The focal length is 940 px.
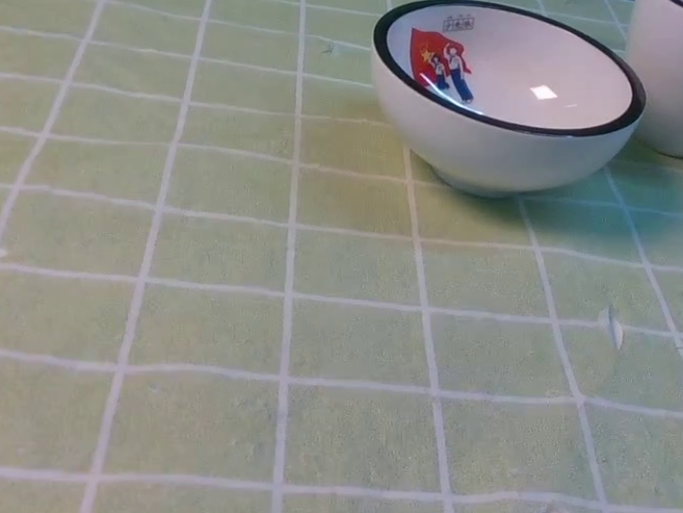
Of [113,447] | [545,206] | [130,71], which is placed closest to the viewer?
[113,447]

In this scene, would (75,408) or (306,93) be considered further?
(306,93)

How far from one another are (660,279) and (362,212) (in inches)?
4.71

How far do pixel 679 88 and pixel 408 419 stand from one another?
0.219 metres

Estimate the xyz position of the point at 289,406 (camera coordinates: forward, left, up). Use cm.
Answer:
(28.0, 1.5, -4.4)

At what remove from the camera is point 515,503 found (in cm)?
26.3

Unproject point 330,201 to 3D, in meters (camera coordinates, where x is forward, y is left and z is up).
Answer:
(0.365, 0.004, 0.021)

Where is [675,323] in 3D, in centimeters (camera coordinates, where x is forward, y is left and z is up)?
(33.8, -12.3, -2.5)

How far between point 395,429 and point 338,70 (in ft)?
0.733

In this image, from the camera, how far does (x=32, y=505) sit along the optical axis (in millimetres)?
245

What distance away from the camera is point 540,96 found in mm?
410

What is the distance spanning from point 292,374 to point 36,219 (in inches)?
4.22

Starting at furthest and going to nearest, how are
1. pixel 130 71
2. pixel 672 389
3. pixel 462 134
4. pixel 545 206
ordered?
1. pixel 130 71
2. pixel 545 206
3. pixel 462 134
4. pixel 672 389

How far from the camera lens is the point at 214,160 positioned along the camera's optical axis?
37.2 cm

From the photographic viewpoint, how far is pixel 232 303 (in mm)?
311

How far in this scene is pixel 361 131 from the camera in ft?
1.340

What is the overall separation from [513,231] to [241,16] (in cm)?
19.7

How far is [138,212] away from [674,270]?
8.11 inches

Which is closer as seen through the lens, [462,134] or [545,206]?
[462,134]

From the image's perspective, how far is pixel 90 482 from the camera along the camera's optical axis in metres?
0.252

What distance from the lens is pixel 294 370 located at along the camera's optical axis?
29.1 cm

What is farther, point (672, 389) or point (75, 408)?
point (672, 389)

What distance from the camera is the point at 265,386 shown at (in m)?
0.285
